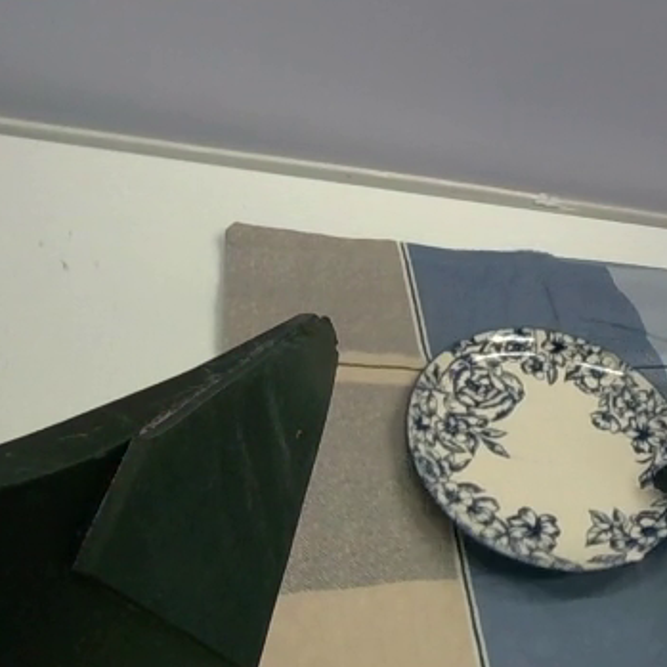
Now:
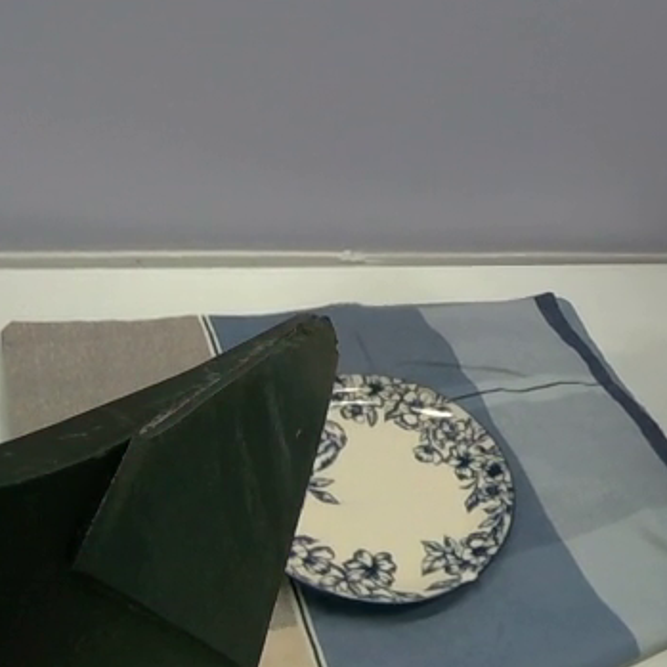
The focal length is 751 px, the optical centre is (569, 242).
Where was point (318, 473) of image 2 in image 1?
[491, 423]
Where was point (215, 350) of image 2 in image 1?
[409, 278]
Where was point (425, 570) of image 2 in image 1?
[589, 541]
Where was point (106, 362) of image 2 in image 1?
[311, 274]
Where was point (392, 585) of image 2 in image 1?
[553, 550]
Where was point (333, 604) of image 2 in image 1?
[492, 560]
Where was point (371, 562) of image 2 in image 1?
[535, 522]
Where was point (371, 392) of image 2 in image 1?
[554, 350]
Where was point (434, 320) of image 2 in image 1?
[622, 281]
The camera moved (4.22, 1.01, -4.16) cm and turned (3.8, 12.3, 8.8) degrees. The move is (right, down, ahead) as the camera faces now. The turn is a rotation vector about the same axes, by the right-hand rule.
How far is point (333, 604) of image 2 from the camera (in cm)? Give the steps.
Match in image 1: (492, 560)
Lens distortion: small
Without the rotation = (492, 560) rotated by (-3.8, -12.3, -8.8) degrees = (377, 656)
Shift in y = 656 - 604 = 52 px
Pixels from centre = 656 - 242 = 414 px
Depth = (focal length · move down - pixels from centre · move ahead) / shift = (751 · 1.01 - 414 · (-4.16)) / 52 = (758.51 - (-1722.24)) / 52 = 2480.75 / 52 = 47.7 cm
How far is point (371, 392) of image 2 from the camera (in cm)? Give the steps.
Match in image 1: (554, 350)
Lens distortion: small
Without the rotation = (554, 350) rotated by (-3.8, -12.3, -8.8) degrees = (410, 419)
Shift in x = 410 - 371 = 39 px
Pixels from centre = 410 - 569 = -159 px
Depth = (focal length · move right - pixels from centre · move ahead) / shift = (751 · 4.22 - (-159) · (-4.16)) / 39 = (3169.22 - 661.44) / 39 = 2507.78 / 39 = 64.3 cm
